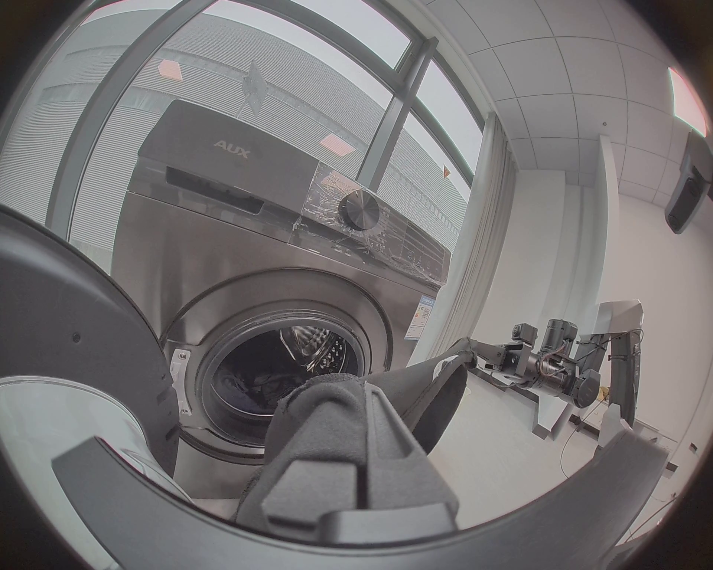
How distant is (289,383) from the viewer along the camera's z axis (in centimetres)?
43.6

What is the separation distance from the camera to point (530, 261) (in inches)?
71.22

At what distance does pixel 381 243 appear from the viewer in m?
0.30

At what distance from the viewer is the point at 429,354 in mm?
1563

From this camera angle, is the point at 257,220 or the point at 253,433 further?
the point at 253,433

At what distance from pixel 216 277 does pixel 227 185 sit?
0.351ft

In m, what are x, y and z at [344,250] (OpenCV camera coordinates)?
(-0.017, -0.049, 0.277)

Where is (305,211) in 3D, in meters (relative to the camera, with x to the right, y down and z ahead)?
(-0.063, -0.090, 0.226)

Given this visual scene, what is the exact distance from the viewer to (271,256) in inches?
9.00

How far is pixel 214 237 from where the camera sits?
0.612 ft

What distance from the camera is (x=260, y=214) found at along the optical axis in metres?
0.20

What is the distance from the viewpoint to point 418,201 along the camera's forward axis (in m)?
1.41

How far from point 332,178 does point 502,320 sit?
2553 mm

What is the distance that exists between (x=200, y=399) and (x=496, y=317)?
267.5 centimetres

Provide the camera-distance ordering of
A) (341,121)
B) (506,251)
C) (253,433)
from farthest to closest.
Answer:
(506,251), (341,121), (253,433)

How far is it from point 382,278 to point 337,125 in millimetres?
1114

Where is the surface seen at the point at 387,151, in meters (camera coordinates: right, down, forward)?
(0.180, -0.765, 0.974)

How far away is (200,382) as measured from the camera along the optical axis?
0.711ft

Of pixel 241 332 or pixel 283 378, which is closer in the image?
pixel 241 332

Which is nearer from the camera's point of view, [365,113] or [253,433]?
[253,433]

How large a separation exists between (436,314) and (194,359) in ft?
5.46

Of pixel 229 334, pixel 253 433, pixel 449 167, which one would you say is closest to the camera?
pixel 229 334

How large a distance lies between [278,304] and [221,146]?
8.34 inches
